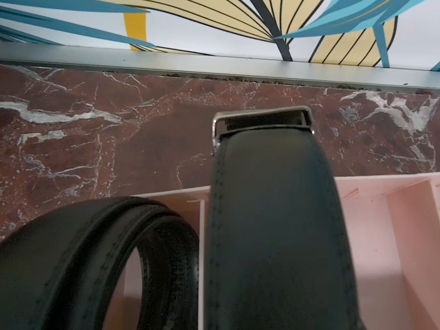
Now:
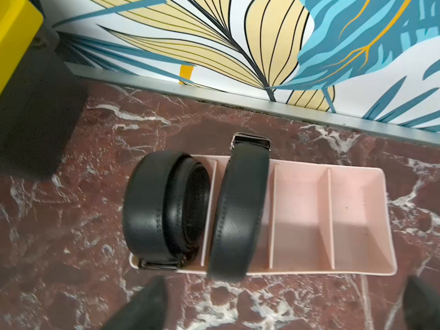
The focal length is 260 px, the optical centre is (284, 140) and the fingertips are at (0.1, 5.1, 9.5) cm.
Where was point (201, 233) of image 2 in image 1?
out of view
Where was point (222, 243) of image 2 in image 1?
out of view
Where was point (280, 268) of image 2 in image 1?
out of view
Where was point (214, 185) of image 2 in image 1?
[203, 250]
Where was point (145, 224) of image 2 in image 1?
out of view
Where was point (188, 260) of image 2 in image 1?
out of view
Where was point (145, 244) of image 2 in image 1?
out of view
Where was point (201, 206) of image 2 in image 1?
[187, 293]
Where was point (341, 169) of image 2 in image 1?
out of view
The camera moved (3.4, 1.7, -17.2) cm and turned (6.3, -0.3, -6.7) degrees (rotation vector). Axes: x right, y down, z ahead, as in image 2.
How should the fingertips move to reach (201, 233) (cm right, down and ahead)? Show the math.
In image 1: out of view, so can't triangulate
Estimated depth ≈ 30.5 cm
Right of the camera ≈ -9.7 cm
Down from the camera ≈ 10.2 cm
From the fingertips = (right, down, depth) - fingertips = (-9.7, 10.2, 30.5) - (0.1, 5.1, 9.5) = (-9.8, 5.1, 21.0) cm
Would closing now pinch that exact spot? no
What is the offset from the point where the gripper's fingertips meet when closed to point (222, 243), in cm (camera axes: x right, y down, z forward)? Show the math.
In image 1: out of view, so can't triangulate
Estimated depth ≈ 21.4 cm
Right of the camera ≈ -5.1 cm
Down from the camera ≈ 7.9 cm
From the fingertips = (right, down, depth) - fingertips = (-5.1, 7.9, 21.4) - (0.1, 5.1, 9.5) = (-5.2, 2.8, 11.9) cm
Would closing now pinch that exact spot? no
